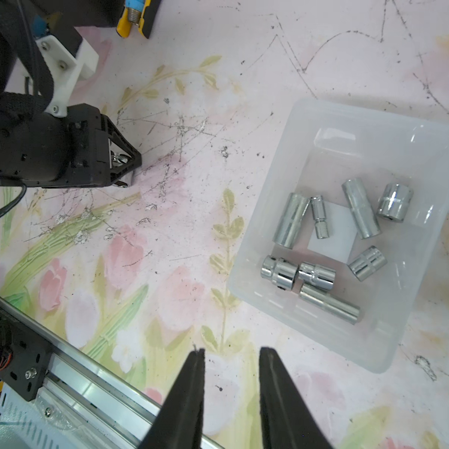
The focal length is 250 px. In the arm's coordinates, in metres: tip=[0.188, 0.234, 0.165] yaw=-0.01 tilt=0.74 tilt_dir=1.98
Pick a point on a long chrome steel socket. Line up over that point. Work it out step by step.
Long chrome steel socket: pixel (313, 295)
Going straight down, the gripper lands at: (287, 311)
Offset right in the image: about 0.025 m
Offset up in the image: about 0.015 m
Image right, in the arm's axes = (cos(yaw), sin(yaw)) = (cos(-0.01), sin(-0.01)) = (1.000, -0.010)
Image up, in the arm's axes = (-sin(yaw), cos(yaw)) = (0.010, 1.000)
Move = offset right * image right + offset up * image up = 0.025 * (1.000, -0.010) + 0.015 * (0.010, 1.000) = (0.025, 0.015) m
New position = tip + move = (0.188, 0.234) + (0.025, 0.015) = (0.213, 0.249) m
Distance to move = sqrt(0.025^2 + 0.015^2) = 0.029 m
Lined up before moving (within 0.02 m)? 0.029 >= 0.02, so no
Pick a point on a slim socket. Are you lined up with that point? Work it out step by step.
Slim socket: pixel (296, 208)
Going straight down, the gripper lands at: (287, 311)
Offset right in the image: about 0.014 m
Offset up in the image: about 0.087 m
Image right, in the arm's axes = (cos(yaw), sin(yaw)) = (cos(-0.01), sin(-0.01)) = (1.000, -0.010)
Image up, in the arm's axes = (-sin(yaw), cos(yaw)) = (0.010, 1.000)
Move = offset right * image right + offset up * image up = 0.014 * (1.000, -0.010) + 0.087 * (0.010, 1.000) = (0.015, 0.087) m
New position = tip + move = (0.188, 0.234) + (0.015, 0.087) = (0.203, 0.321) m
Distance to move = sqrt(0.015^2 + 0.087^2) = 0.088 m
Lined up (within 0.02 m)? 0.088 >= 0.02, so no
